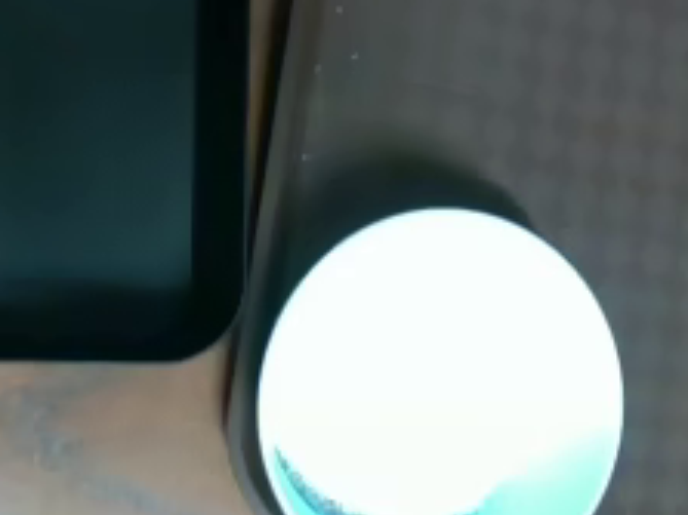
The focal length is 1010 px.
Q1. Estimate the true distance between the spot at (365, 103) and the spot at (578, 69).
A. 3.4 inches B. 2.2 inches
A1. A.

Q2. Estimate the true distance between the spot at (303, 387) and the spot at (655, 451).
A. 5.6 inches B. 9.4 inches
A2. A.

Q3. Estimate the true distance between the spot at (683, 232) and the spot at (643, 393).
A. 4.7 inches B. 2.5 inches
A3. B.

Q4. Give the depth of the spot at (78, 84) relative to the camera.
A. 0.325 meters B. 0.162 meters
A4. A.

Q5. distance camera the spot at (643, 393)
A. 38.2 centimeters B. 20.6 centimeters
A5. A.

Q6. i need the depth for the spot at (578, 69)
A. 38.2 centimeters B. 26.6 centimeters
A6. A.

